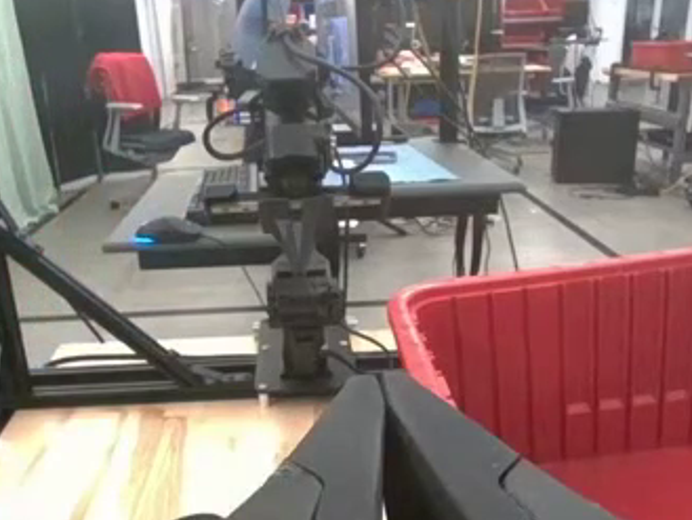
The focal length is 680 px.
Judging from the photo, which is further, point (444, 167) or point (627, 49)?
point (627, 49)

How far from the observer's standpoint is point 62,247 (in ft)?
12.98

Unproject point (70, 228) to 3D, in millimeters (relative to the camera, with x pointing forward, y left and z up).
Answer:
(4281, 1751, 199)

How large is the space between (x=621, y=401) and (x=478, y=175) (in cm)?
78.1

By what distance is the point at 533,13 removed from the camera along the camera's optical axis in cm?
488.2

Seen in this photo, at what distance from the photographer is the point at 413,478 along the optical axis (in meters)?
0.08

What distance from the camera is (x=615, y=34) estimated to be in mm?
4987

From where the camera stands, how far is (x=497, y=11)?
4795 mm

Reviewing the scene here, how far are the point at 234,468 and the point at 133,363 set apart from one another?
0.26 m

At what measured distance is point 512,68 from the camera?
4.89 metres

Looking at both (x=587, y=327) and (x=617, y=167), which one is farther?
(x=617, y=167)

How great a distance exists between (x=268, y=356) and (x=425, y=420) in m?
0.81

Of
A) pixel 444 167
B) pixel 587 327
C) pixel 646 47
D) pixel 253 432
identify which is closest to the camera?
pixel 587 327

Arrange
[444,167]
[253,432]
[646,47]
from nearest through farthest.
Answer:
1. [253,432]
2. [444,167]
3. [646,47]

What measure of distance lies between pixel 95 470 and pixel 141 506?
88 millimetres

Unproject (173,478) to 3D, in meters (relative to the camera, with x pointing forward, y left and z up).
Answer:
(0.687, 0.177, -0.224)

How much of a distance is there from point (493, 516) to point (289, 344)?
2.575ft

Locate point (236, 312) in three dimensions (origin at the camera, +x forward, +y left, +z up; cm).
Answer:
(315.8, 50.9, -24.5)

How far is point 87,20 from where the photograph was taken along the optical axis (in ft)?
14.99

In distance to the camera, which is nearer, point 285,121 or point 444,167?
point 285,121

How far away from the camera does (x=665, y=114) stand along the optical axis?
4.93m

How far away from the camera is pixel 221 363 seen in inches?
35.16

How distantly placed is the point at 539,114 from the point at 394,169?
13.345 ft
